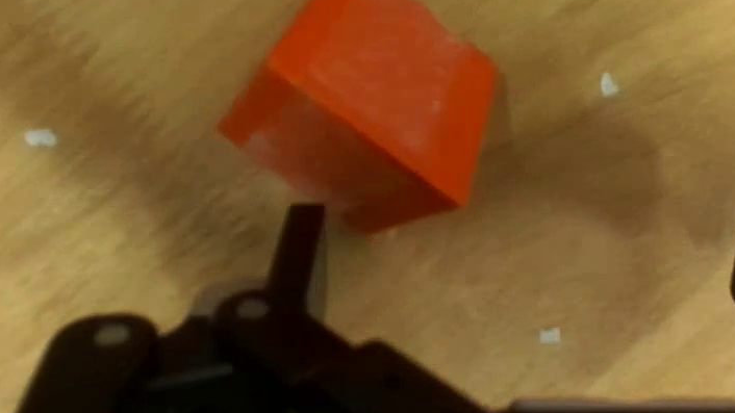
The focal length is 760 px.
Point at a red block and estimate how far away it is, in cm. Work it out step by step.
Position in the image: (359, 113)
Edges: (282, 38), (472, 176)
Span in pixels = √((472 − 282)² + (176 − 38)²) = 235 px
True span ≈ 4.1 cm
Depth = focal length × true span / span in pixels = 760 × 4.1 / 235 = 13.3 cm
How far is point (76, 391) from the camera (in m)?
0.094
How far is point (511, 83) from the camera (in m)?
0.163
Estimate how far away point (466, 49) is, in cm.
15.6
